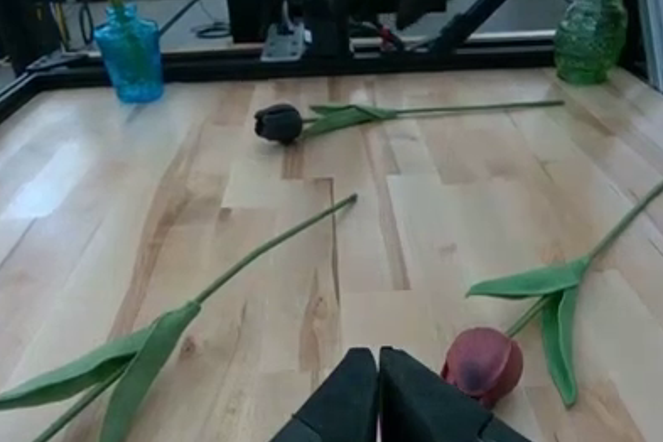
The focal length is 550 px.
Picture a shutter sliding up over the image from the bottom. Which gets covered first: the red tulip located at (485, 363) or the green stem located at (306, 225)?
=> the red tulip
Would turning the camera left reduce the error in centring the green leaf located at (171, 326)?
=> yes
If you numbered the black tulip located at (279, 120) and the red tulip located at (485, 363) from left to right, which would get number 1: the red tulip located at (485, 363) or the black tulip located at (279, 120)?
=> the black tulip
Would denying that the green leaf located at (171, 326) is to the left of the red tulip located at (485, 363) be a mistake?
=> yes
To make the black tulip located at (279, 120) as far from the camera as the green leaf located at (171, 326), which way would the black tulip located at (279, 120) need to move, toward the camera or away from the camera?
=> toward the camera
